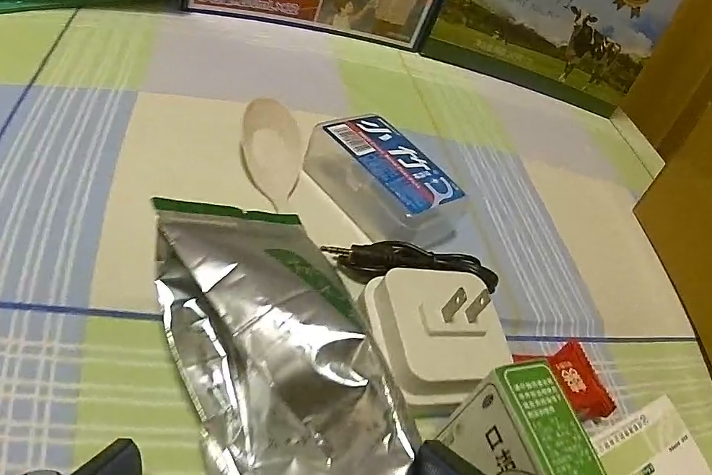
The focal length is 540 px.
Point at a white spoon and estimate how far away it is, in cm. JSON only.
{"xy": [270, 133], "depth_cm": 29.4}
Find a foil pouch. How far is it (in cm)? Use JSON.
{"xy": [310, 440], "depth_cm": 16.3}
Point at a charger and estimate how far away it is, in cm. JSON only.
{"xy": [434, 323], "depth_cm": 21.8}
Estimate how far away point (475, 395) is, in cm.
18.4
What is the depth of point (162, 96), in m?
0.316
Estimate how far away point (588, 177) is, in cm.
41.0
